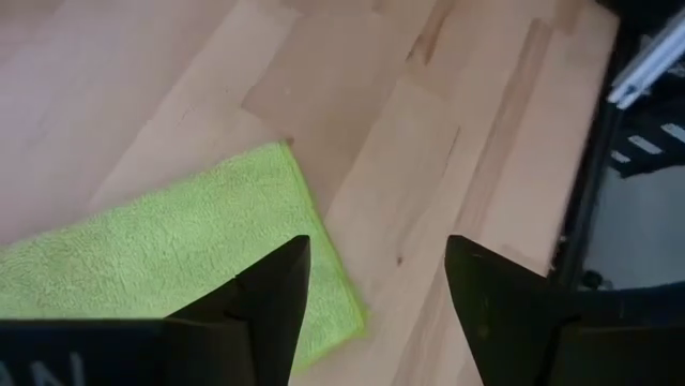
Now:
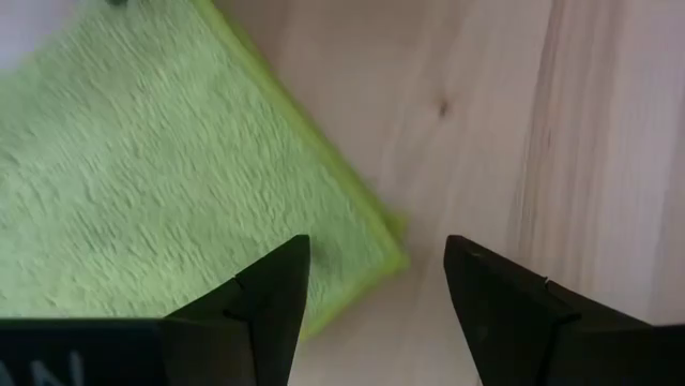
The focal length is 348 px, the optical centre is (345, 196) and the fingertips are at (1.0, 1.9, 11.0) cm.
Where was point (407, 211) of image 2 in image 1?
[372, 306]
